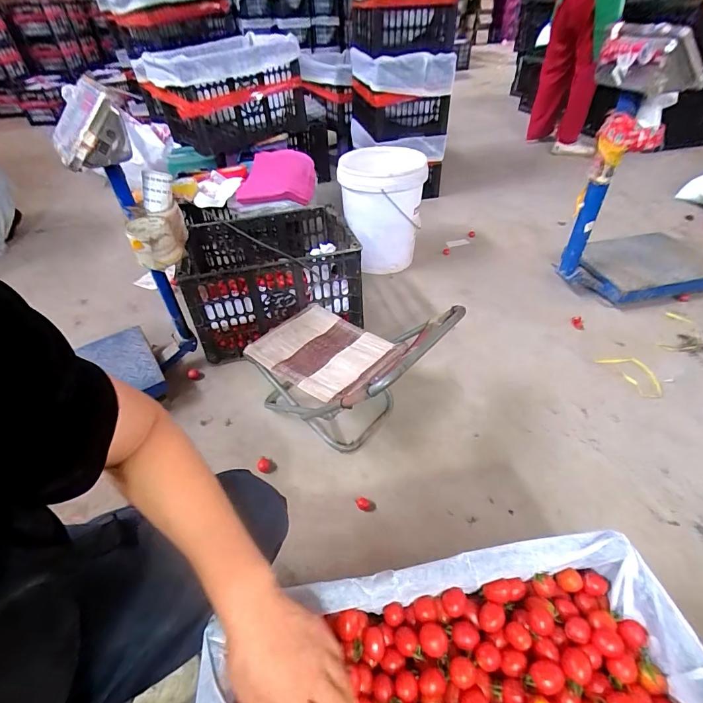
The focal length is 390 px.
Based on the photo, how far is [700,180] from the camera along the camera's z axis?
1755mm

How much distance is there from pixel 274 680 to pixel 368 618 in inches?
6.82

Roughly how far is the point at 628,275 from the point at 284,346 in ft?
3.667

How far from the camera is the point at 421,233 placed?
1784mm

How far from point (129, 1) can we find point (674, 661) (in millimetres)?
2592

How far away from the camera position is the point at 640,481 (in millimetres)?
776

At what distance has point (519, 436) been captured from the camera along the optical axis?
2.936 feet

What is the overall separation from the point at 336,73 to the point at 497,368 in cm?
171.9

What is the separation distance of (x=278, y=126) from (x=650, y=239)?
1430 millimetres

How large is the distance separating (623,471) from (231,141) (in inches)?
64.72

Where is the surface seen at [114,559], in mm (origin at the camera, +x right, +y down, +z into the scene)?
(-249, 219, 396)

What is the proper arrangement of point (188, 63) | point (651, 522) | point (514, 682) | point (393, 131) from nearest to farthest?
point (514, 682) < point (651, 522) < point (188, 63) < point (393, 131)

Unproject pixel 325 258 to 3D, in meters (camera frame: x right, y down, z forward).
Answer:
(-0.068, -0.241, 1.011)

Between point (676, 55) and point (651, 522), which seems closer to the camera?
point (651, 522)

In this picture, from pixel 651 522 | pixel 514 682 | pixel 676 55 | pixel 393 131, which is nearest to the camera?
pixel 514 682

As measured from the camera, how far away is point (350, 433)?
0.919 m

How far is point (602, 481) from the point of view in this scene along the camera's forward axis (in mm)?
793

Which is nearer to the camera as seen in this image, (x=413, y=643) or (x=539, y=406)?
(x=413, y=643)

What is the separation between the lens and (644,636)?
0.412 m

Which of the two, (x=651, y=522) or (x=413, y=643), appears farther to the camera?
(x=651, y=522)

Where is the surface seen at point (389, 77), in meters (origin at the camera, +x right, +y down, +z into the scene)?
(0.153, -1.123, 1.625)

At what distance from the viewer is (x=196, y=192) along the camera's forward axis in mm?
1309

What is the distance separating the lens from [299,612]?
14.07 inches
